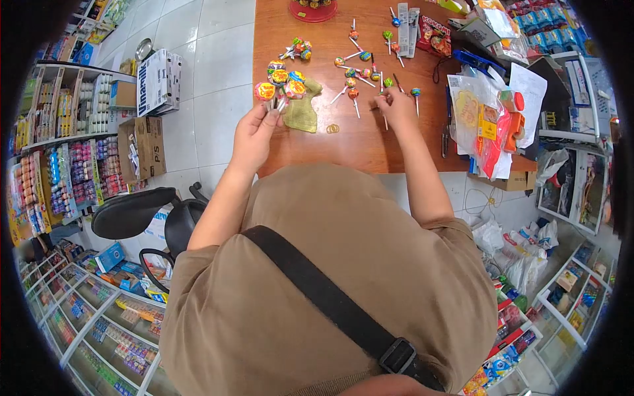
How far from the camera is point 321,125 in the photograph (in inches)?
19.20

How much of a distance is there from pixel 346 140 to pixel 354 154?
41mm

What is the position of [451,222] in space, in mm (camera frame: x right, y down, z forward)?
(230, 59, 294)

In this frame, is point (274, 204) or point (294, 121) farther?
point (294, 121)

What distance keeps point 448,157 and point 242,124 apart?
55.3 cm

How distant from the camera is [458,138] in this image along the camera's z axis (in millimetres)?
409

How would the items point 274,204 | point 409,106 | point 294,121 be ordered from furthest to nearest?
1. point 294,121
2. point 409,106
3. point 274,204

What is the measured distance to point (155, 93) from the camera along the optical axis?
3.009 feet

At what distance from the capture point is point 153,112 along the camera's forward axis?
3.246ft

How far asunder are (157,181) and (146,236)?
476 mm

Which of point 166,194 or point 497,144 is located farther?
point 166,194

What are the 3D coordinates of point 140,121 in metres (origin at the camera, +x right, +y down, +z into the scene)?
(-1.216, -0.457, 0.931)

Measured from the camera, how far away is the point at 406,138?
37.9 cm

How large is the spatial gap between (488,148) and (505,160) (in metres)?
0.119

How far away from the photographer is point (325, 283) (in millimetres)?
154

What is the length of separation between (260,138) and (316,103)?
0.260 meters

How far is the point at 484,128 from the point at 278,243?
0.547 metres

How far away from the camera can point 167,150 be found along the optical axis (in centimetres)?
126.8

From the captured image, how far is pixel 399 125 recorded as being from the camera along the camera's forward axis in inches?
15.17

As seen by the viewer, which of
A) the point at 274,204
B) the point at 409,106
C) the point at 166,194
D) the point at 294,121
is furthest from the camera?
the point at 166,194

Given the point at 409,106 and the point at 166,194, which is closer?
the point at 409,106

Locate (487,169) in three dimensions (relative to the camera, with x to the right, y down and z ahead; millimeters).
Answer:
(451, -51, 399)

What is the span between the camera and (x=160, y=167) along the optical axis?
1.185 metres
